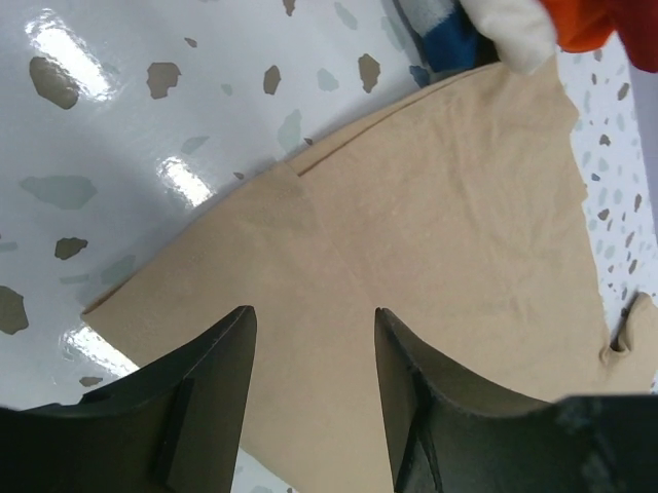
1. From where the camera sits, does the point at (613, 164) lie nearer than the point at (94, 439)?
a) No b) Yes
a)
2. From where the camera sits, does the point at (389, 467) lie nearer than the point at (160, 118)?
a) Yes b) No
b)
3. From where the camera sits, does the point at (319, 314) lie nearer than the point at (41, 370)?
a) Yes b) No
b)
4. Say the depth of the point at (263, 34).
a) 68.0 cm b) 35.7 cm c) 18.8 cm d) 9.9 cm
c)
5. In three-dimensional space, how far apart are the point at (41, 370) and the point at (389, 467)?
a) 53.4 cm b) 36.1 cm c) 24.4 cm d) 79.1 cm
c)
